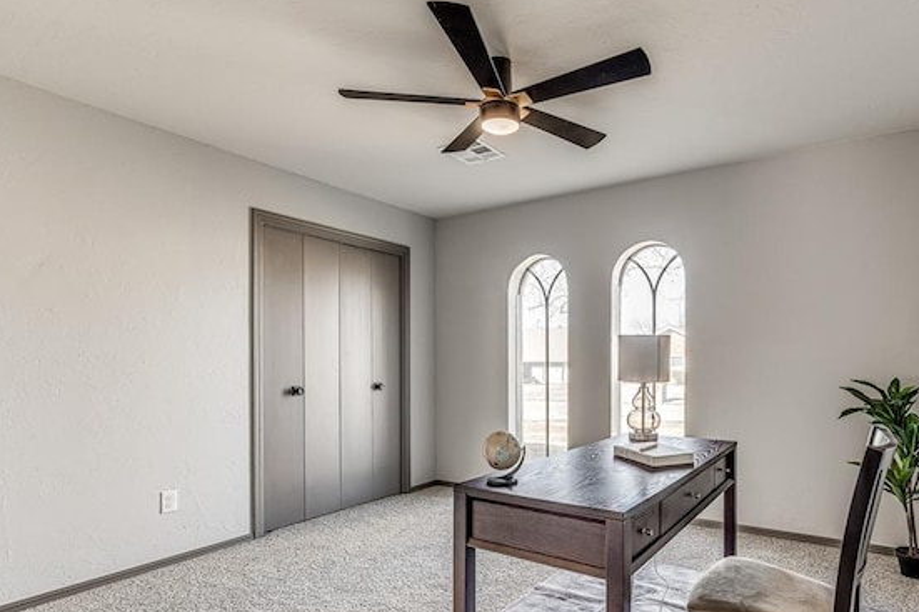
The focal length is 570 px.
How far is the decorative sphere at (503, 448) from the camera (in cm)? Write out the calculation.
Endpoints: (502, 429), (502, 470)
Real span ≈ 12.2 cm
Apparent span = 470 − 429 = 41 px
Depth = focal length × real span / apparent span = 570 × 12.2 / 41 = 169.6 cm
